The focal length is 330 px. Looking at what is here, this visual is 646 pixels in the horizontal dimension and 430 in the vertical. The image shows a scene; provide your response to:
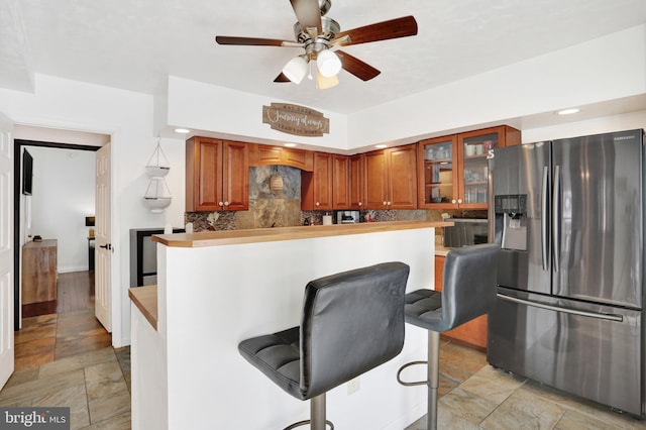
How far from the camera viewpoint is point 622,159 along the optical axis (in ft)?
7.29

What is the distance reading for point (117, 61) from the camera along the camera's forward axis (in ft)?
9.02

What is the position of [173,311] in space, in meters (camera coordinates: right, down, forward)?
(-0.58, 0.38, 1.29)

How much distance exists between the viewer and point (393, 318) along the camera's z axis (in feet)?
4.10

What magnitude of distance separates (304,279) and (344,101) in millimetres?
2786

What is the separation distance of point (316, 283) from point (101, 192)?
159 inches

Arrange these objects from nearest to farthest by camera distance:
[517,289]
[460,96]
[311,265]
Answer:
[311,265]
[517,289]
[460,96]

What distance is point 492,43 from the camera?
251 cm

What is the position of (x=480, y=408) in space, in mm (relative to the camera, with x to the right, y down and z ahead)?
(1151, 1409, 2406)

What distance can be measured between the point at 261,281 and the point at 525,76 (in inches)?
111

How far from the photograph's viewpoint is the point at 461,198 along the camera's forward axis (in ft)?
11.5

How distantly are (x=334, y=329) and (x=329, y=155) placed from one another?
3.91m

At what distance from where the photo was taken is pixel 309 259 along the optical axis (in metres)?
1.71

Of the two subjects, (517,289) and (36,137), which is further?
(36,137)

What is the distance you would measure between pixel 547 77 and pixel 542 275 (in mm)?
1606

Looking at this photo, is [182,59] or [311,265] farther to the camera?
[182,59]

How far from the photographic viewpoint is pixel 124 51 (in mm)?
2596

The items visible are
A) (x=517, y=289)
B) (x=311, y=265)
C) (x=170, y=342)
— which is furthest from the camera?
(x=517, y=289)

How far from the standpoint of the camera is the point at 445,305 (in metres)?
1.53

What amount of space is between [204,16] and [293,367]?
217cm

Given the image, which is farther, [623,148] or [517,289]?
[517,289]

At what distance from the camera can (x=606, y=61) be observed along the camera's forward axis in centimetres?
243

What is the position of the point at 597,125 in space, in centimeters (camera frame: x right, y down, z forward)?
(246, -80, 296)
